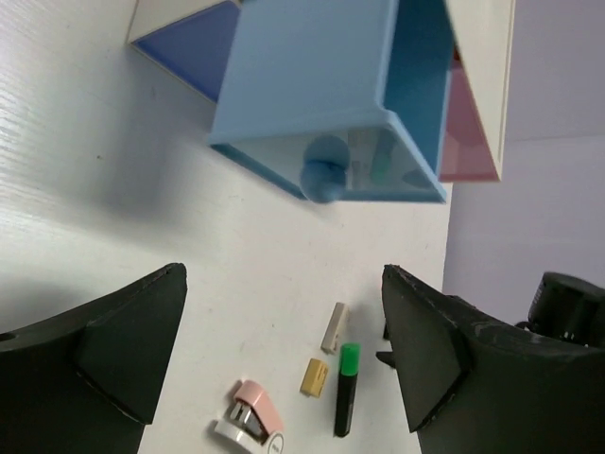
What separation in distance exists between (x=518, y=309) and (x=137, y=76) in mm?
846

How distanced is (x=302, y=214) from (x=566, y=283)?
284 mm

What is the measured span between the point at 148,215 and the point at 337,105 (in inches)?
5.83

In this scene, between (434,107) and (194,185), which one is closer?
(434,107)

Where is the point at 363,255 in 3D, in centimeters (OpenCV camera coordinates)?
(8.6, 3.2, 47.2)

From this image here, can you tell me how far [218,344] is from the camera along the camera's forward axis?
0.886ft

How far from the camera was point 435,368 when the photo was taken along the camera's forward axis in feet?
0.300

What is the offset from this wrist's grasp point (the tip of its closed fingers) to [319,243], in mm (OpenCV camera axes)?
(30, -3, 233)

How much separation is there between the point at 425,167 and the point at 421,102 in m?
0.057

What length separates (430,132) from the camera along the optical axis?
16.9cm

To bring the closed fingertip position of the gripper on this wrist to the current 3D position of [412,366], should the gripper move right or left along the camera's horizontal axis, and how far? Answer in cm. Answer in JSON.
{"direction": "right", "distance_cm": 4.0}

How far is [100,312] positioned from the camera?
3.68 inches

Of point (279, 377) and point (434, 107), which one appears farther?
point (279, 377)

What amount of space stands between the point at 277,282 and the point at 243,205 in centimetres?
7.9

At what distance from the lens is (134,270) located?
0.213 meters

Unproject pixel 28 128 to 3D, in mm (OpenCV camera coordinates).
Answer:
(-121, -46, 167)

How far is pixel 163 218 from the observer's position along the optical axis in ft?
0.746

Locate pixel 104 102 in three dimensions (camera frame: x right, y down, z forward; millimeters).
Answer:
(-101, -68, 194)

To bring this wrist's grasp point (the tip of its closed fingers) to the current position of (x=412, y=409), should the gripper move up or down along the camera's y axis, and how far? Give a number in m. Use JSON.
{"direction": "down", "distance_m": 0.037}

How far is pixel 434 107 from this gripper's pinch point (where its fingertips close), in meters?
0.104

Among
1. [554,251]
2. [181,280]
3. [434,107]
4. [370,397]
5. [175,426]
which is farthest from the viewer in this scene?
[554,251]

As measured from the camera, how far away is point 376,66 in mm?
109

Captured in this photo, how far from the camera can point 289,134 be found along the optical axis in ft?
0.407

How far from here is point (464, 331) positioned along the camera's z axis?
0.080 m

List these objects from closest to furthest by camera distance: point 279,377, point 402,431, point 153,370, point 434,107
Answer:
point 153,370
point 434,107
point 279,377
point 402,431

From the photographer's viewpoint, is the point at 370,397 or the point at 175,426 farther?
the point at 370,397

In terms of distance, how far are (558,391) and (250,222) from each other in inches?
10.01
